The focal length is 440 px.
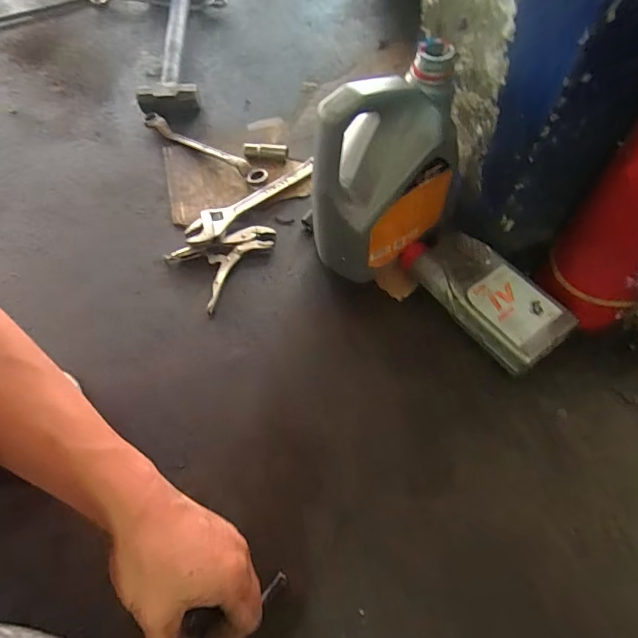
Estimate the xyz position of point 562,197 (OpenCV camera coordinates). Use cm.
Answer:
(31.4, -15.6, 57.4)

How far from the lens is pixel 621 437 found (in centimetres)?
54.7

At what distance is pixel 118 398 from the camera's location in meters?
0.593

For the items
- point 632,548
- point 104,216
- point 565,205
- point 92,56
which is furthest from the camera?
point 92,56

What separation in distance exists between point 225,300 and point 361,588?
420 millimetres

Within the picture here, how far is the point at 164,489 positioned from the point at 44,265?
575 millimetres

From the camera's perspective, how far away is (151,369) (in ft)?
2.042

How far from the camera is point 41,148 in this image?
0.878 m

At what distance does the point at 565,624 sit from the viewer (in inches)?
18.58

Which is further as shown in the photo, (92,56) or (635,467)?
(92,56)

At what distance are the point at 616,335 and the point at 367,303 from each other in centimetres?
34.0

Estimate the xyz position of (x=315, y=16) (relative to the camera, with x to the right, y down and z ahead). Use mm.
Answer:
(-8, -669, 983)

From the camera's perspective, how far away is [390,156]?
518mm

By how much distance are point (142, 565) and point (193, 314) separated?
0.411 m

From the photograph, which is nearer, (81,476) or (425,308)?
(81,476)

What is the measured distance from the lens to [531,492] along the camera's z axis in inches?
21.18

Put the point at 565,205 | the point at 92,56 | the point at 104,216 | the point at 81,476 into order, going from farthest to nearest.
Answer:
the point at 92,56
the point at 104,216
the point at 565,205
the point at 81,476

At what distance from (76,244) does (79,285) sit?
9.3cm

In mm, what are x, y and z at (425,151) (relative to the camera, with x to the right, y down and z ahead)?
(122, -193, 514)

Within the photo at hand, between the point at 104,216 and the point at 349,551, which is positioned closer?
the point at 349,551

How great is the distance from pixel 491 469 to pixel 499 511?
0.048 m

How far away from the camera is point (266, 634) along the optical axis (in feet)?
1.565

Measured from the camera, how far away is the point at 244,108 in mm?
886
